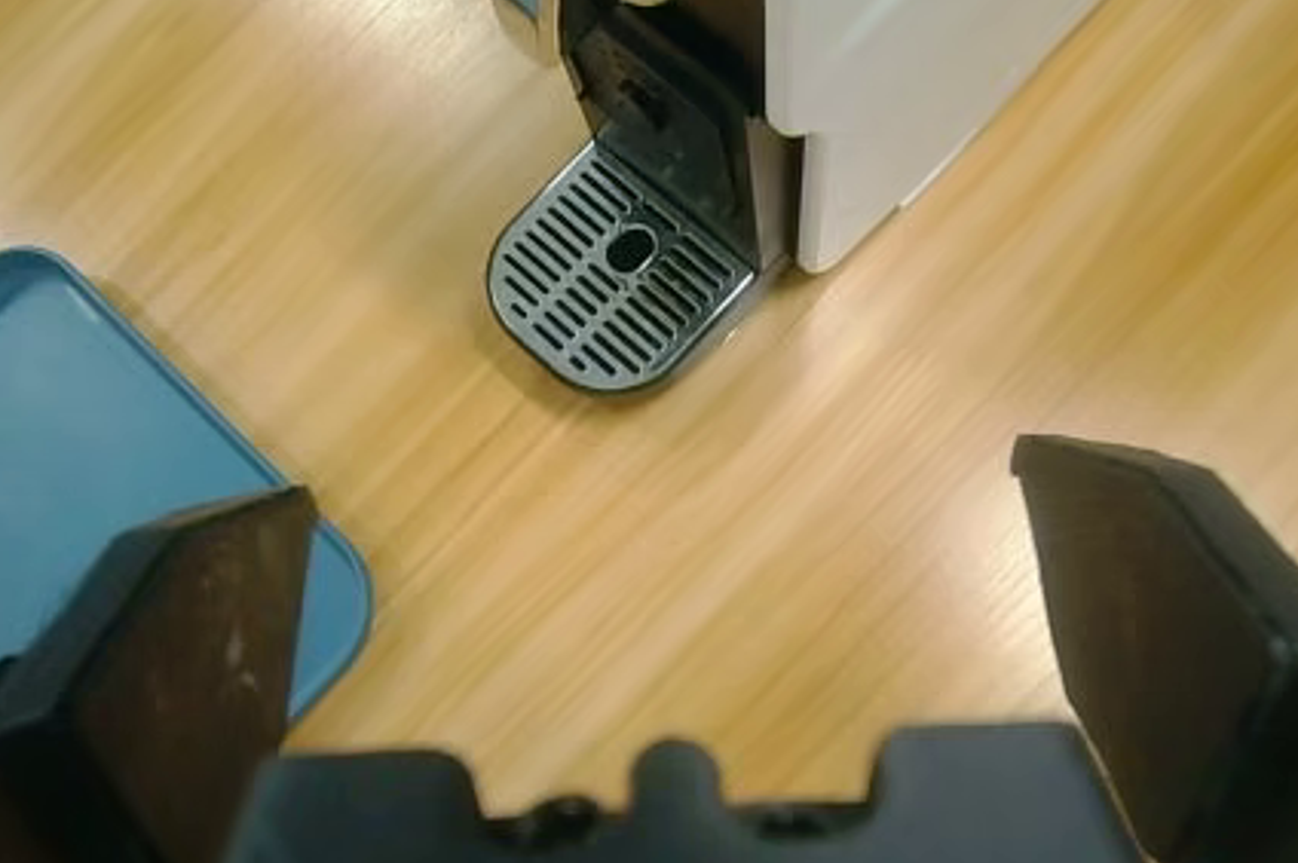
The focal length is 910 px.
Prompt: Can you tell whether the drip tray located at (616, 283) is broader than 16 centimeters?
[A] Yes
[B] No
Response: [B] No

